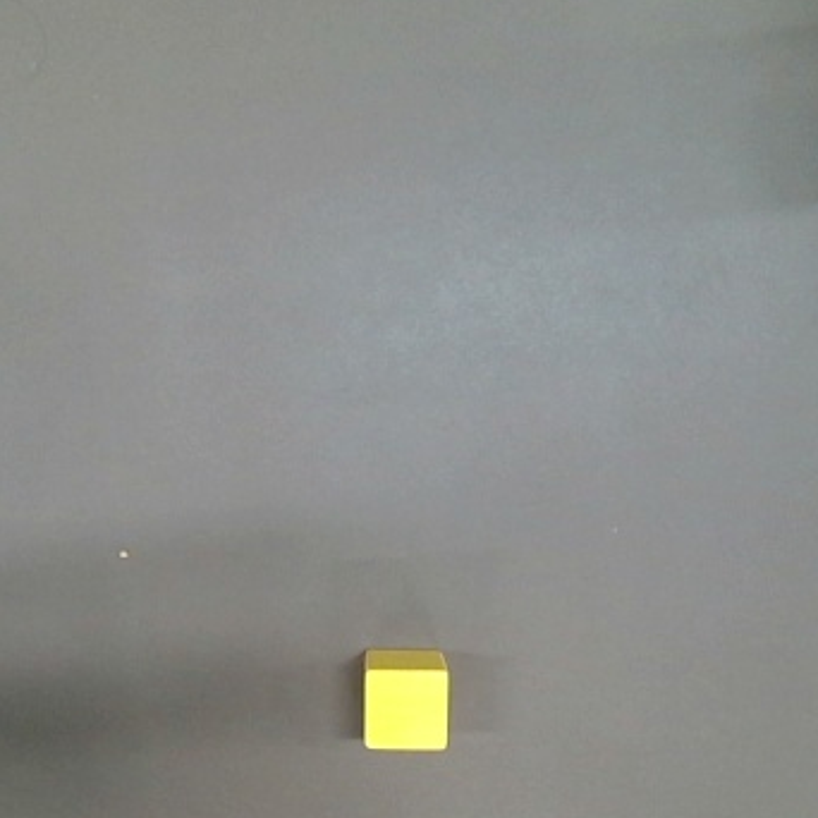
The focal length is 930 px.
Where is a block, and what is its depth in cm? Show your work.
Position in the image: (405, 701)
Endpoints: (362, 700), (450, 700)
Size in the image = 450 - 362 = 88 px
Actual size ~ 5.1 cm
Depth = focal length * actual size / size in the image = 930 * 5.1 / 88 = 53.9 cm
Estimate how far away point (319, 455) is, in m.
0.574
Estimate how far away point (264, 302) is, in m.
0.563
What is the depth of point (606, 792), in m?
0.598
